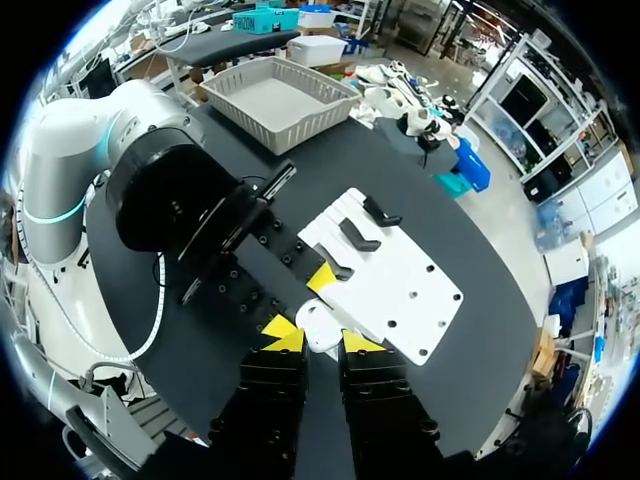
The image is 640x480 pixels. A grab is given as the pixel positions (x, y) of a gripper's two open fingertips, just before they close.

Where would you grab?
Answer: [[346, 249], [362, 231]]

